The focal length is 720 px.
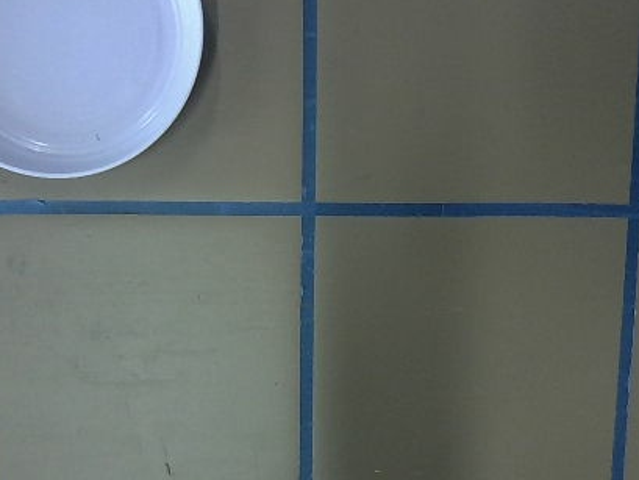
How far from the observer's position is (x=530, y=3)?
1.700 ft

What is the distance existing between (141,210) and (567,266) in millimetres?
313

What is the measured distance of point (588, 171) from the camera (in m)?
0.528

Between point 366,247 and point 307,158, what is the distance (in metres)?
0.077

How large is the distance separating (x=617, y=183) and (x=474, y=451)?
225 millimetres

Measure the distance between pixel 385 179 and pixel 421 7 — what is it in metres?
0.122

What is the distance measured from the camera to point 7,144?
19.67 inches

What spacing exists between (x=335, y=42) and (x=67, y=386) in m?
0.314

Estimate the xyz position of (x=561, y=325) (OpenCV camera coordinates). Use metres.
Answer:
(0.180, 0.064, 0.536)

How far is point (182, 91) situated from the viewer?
49.4 centimetres

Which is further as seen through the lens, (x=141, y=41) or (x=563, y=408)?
(x=563, y=408)

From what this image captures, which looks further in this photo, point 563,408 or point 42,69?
point 563,408

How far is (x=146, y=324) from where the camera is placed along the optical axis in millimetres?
523

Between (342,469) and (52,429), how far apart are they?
217 mm

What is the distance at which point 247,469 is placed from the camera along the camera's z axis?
534 mm

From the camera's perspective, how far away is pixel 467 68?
0.520 m

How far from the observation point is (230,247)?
20.55 inches

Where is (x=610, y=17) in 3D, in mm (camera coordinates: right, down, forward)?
(207, -158, 521)

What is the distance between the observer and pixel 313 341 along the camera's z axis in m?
0.529

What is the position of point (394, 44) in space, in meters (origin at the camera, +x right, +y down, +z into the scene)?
(0.053, -0.137, 0.517)
